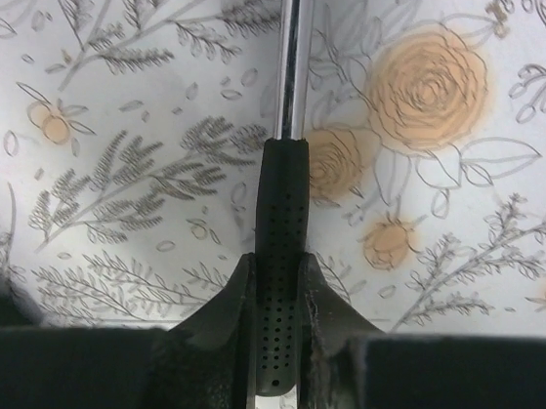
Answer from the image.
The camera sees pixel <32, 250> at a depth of 17 cm.
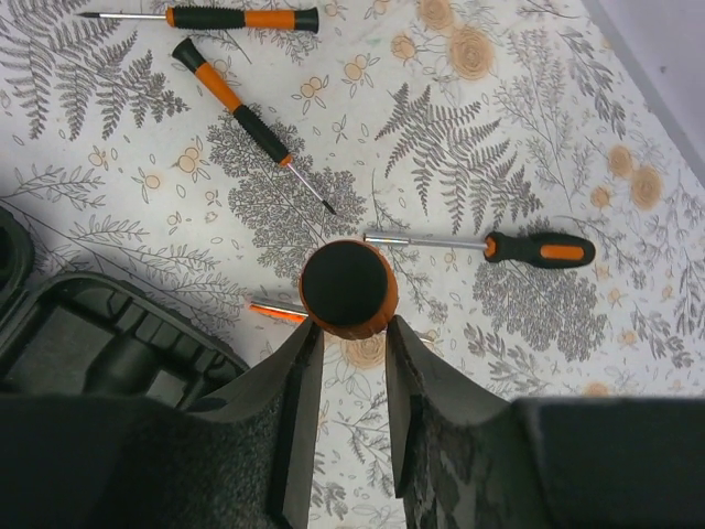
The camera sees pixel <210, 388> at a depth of 27 cm.
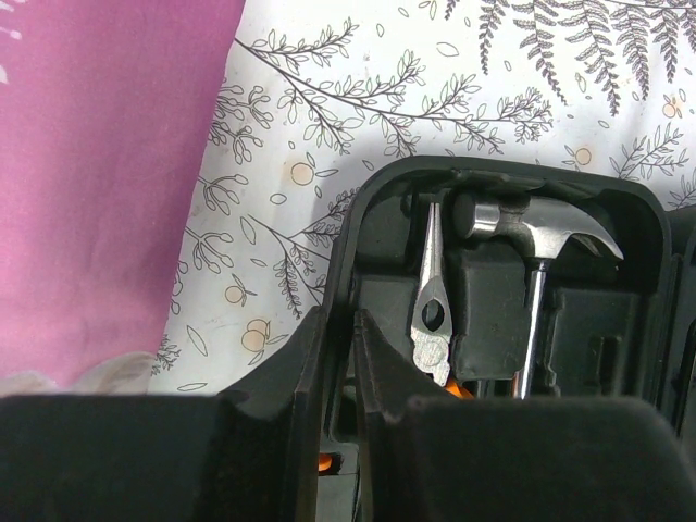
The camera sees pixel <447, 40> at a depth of 18 cm.
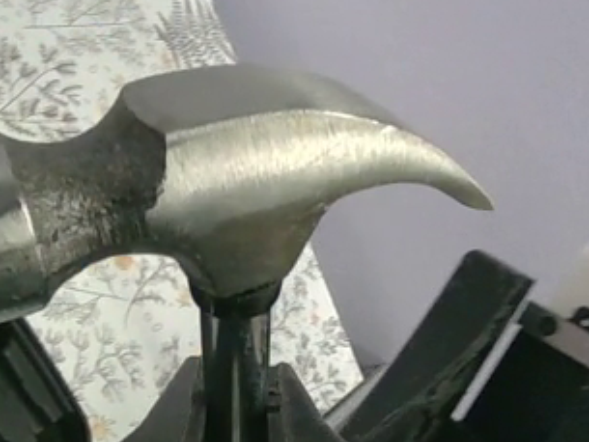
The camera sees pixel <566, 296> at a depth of 24 cm.
